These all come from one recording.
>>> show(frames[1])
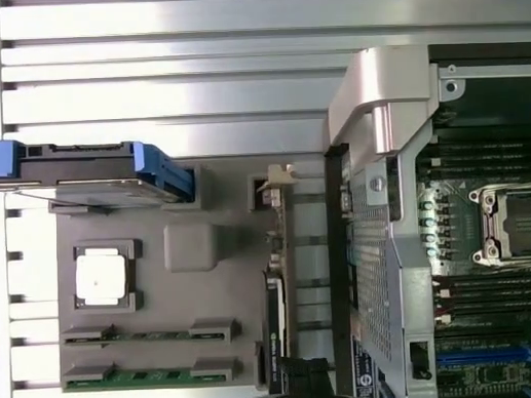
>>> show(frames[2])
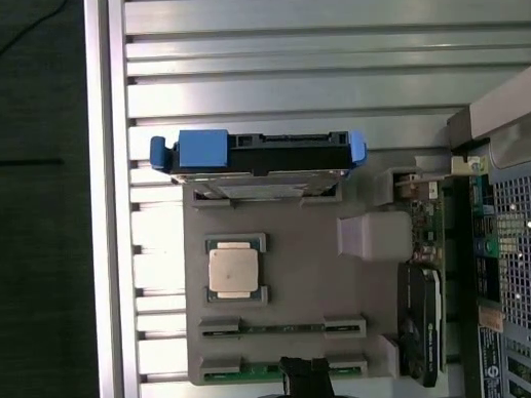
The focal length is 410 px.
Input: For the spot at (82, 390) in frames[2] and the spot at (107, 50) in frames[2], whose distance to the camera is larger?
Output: The spot at (82, 390) in frames[2]
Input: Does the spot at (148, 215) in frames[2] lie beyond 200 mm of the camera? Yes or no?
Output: Yes
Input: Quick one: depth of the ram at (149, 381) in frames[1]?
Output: About 346 mm
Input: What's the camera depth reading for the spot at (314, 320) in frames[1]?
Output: About 372 mm
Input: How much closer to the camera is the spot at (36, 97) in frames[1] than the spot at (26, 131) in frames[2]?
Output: 889 mm
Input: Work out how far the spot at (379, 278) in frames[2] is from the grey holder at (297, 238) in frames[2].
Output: About 84 mm
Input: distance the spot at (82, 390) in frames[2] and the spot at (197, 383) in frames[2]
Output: About 1045 mm
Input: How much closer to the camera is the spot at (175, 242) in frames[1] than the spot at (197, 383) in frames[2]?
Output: 127 mm
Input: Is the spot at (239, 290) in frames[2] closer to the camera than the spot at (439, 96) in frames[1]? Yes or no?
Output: No
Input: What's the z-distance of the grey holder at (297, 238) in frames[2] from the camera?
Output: About 370 mm
